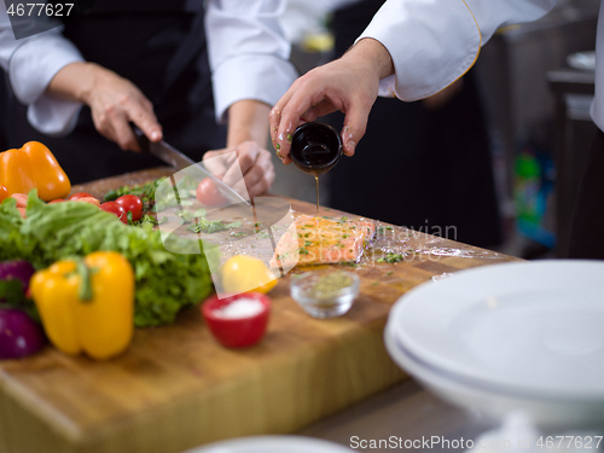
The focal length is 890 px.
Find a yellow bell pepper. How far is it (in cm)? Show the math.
Location: (87, 303)
Opposite edges: (61, 261), (117, 353)
Size in pixels = √((117 - 61)² + (353 - 261)²) = 108 px
Actual size ≈ 9.3 cm
Depth = focal length · actual size / size in pixels = 890 · 9.3 / 108 = 76.6 cm
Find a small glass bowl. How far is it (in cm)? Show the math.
Location: (324, 301)
Opposite edges: (291, 291), (354, 297)
Size in pixels = √((354 - 291)² + (297 - 291)²) = 63 px
Actual size ≈ 5.9 cm
Depth = focal length · actual size / size in pixels = 890 · 5.9 / 63 = 83.3 cm
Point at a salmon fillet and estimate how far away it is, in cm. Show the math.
Location: (323, 240)
Opposite edges: (276, 250), (375, 231)
Size in pixels = √((375 - 276)² + (250 - 231)²) = 101 px
Actual size ≈ 11.5 cm
Depth = focal length · actual size / size in pixels = 890 · 11.5 / 101 = 101.3 cm
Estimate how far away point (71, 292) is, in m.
0.76
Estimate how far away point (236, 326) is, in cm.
77.5
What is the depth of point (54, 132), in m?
1.41
